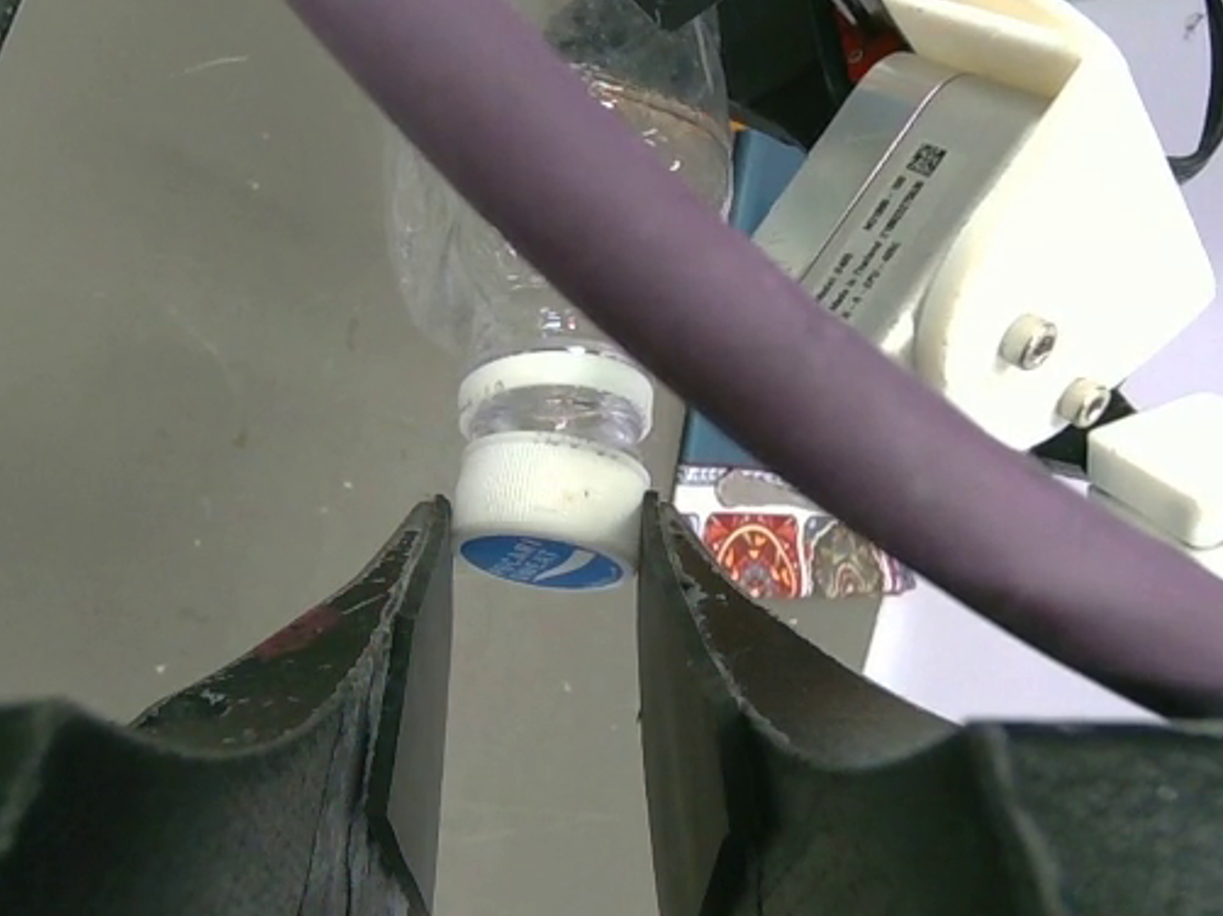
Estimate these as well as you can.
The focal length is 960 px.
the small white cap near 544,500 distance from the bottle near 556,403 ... 1.5 cm
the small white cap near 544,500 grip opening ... 2.6 cm
